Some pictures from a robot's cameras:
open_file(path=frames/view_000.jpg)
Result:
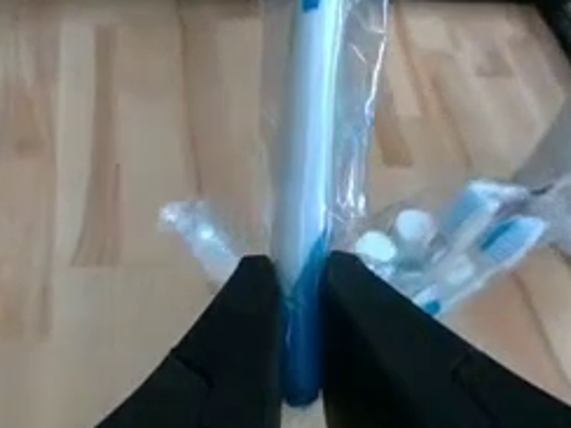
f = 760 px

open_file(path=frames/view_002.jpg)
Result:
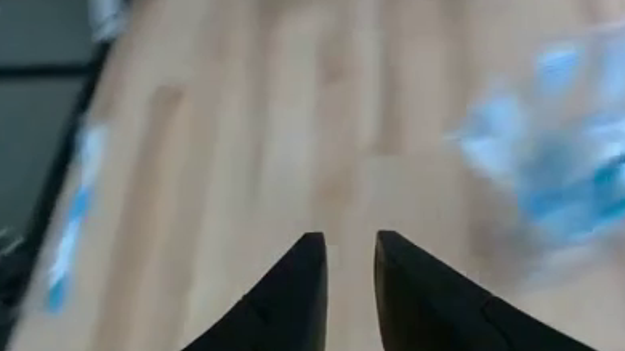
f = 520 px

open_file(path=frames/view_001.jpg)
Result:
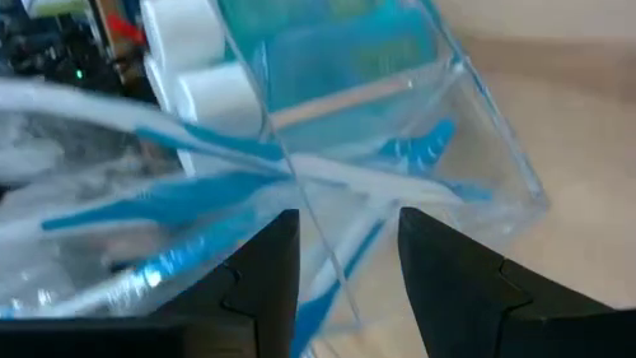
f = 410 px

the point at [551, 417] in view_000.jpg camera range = 6.6 cm
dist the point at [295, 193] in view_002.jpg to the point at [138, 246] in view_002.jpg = 14.3 cm
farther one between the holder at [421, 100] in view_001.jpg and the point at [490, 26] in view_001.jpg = The holder at [421, 100] in view_001.jpg
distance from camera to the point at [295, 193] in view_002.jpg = 46.4 cm
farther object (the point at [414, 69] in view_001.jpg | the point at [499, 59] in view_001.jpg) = The point at [414, 69] in view_001.jpg
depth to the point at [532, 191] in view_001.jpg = 14.2 cm
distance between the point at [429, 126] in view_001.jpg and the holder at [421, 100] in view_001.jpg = 1.1 cm
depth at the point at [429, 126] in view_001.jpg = 15.7 cm
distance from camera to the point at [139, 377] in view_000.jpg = 44.2 cm
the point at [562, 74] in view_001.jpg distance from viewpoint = 11.8 cm
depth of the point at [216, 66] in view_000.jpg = 61.3 cm
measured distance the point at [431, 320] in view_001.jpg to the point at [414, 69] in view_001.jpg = 9.7 cm
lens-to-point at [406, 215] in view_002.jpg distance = 44.3 cm
